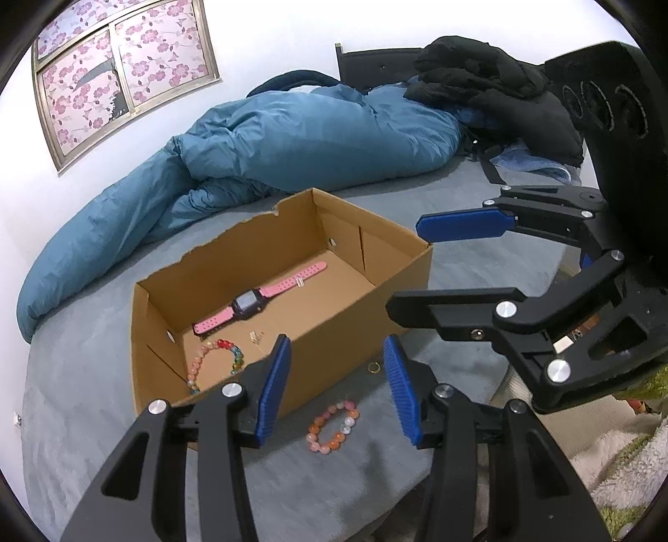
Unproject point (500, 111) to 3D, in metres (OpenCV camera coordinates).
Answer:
(0.440, -0.451, 0.461)

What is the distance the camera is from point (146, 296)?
0.27m

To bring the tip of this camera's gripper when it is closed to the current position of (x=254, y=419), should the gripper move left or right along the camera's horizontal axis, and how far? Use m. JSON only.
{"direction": "left", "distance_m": 0.024}

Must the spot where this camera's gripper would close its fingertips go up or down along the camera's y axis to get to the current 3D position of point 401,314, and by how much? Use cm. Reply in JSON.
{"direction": "up", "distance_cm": 2.1}

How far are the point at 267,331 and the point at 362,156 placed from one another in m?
0.39

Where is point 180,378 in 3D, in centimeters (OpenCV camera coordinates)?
(-18.3, 11.6, 25.2)

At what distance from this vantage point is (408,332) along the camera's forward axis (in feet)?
0.93

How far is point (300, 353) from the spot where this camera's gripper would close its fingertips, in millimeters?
60

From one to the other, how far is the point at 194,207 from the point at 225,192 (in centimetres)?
9.5

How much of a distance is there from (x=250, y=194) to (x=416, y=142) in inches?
16.97

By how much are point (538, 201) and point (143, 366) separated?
33.4cm

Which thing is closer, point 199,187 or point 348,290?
point 348,290

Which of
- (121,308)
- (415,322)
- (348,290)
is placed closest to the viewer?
(415,322)

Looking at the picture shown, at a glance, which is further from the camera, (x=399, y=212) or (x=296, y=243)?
(x=399, y=212)

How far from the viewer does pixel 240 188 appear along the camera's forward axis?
60.5 cm

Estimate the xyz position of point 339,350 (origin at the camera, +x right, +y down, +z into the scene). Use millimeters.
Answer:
(5, 59, 214)

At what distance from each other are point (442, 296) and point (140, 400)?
0.729 feet

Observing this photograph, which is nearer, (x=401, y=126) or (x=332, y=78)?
(x=401, y=126)

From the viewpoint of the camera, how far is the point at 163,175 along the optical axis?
521mm

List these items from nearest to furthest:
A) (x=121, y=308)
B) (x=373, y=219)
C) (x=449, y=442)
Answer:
1. (x=449, y=442)
2. (x=373, y=219)
3. (x=121, y=308)

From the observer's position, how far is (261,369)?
0.09 m

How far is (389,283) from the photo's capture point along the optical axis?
0.666 feet

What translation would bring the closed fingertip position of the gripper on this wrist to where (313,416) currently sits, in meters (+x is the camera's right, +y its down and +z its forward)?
(-0.020, 0.099, 0.099)

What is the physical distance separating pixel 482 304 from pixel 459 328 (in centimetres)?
1.3

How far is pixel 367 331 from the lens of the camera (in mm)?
223

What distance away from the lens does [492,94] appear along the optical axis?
446mm

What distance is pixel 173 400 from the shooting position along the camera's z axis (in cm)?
20.1
